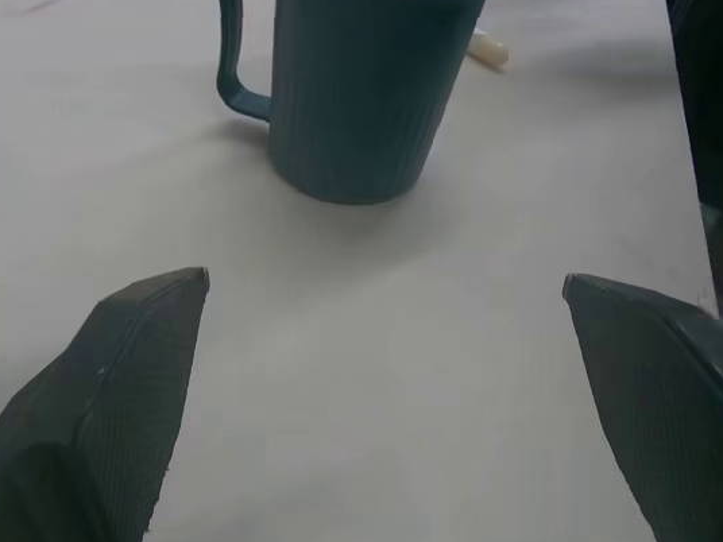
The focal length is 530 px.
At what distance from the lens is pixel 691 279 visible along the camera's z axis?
0.240m

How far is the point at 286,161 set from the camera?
22.4 cm

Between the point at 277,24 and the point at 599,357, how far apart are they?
16.6cm

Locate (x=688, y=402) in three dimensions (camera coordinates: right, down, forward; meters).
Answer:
(0.041, 0.017, 0.067)

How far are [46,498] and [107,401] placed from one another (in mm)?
11

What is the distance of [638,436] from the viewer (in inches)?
3.06

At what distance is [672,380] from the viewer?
0.071m

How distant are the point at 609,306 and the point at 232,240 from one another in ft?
0.488

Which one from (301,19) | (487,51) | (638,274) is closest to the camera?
(301,19)

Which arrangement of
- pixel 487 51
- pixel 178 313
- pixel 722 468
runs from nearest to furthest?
pixel 722 468 < pixel 178 313 < pixel 487 51

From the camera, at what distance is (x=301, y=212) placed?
0.222 meters

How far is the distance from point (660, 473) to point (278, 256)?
0.153 meters

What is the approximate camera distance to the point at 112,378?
0.206 ft

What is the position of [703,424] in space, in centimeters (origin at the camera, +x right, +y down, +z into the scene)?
(4.1, 1.9, 6.5)

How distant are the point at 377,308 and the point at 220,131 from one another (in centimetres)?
12.0

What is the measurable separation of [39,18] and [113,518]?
32.9 centimetres

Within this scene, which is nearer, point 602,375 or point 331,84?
point 602,375

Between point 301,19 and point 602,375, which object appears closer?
point 602,375

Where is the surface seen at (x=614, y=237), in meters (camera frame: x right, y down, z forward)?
(0.118, -0.016, 0.250)

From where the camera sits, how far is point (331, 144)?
0.208 metres

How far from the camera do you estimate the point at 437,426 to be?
165mm

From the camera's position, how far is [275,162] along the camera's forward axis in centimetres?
23.2

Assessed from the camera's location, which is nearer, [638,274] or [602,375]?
[602,375]
